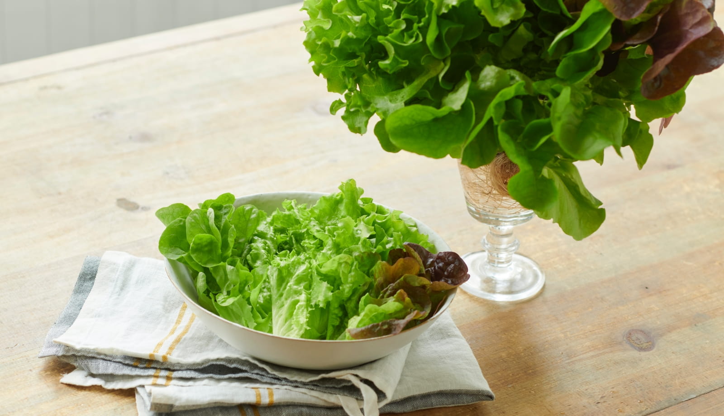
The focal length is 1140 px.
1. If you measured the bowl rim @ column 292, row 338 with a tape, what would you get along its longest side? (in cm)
Probably 23.0cm.
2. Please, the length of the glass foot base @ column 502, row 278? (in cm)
I make the glass foot base @ column 502, row 278 about 7.1cm.
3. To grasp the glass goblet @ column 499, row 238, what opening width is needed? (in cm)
The glass goblet @ column 499, row 238: about 7.6cm.
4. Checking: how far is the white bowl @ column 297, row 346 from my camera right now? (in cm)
Roughly 87.1cm from the viewpoint.
